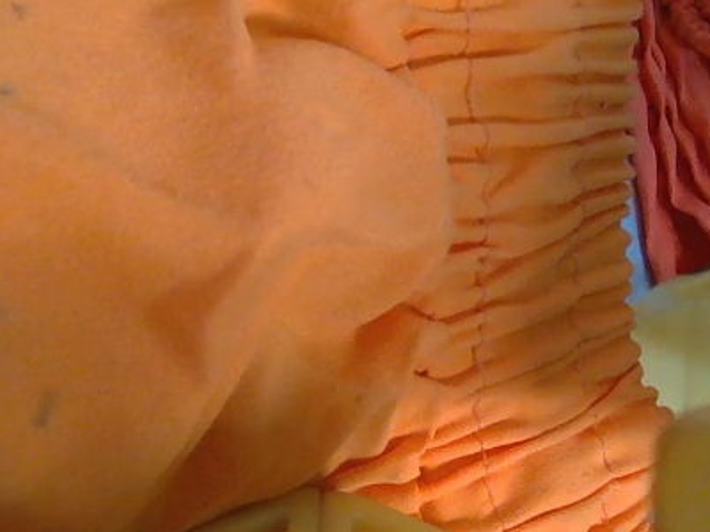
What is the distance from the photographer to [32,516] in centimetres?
6.3

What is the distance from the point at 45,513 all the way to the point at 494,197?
73 mm

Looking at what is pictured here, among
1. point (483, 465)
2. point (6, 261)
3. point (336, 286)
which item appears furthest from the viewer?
point (483, 465)

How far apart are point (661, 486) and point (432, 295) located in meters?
0.038

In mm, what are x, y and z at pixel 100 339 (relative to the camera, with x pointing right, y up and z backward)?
(-24, -7, -66)

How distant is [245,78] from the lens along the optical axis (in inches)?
2.85

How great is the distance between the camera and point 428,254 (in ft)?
0.303

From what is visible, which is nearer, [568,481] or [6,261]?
[6,261]

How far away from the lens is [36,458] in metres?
0.062

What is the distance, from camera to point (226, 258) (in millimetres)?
71

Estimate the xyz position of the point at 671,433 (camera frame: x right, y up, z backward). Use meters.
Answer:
(0.034, -0.018, -0.077)

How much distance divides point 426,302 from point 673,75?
15.5 centimetres

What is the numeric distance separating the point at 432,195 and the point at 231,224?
3.2 centimetres

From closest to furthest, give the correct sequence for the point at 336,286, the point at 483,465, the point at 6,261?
the point at 6,261 < the point at 336,286 < the point at 483,465

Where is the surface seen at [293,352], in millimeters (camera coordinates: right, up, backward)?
(-7, -10, -84)

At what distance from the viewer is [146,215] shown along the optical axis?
0.065 m

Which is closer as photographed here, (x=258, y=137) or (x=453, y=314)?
(x=258, y=137)

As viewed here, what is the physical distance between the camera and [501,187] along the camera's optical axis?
0.106m

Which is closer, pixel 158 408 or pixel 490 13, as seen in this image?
pixel 158 408

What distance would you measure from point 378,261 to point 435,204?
0.039 feet

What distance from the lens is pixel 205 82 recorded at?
0.070 meters

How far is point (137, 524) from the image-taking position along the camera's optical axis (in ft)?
0.241

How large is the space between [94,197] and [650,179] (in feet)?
0.591
